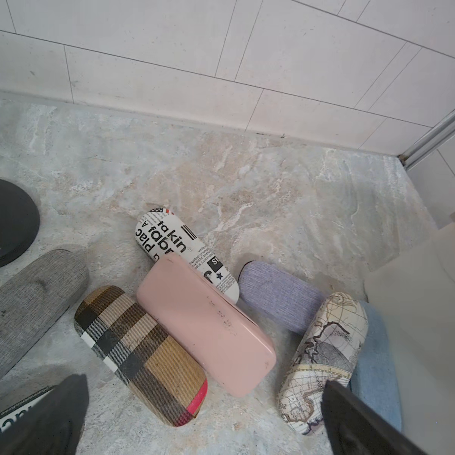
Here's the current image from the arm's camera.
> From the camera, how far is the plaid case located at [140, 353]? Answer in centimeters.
25.5 cm.
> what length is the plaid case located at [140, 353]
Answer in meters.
0.157 m.
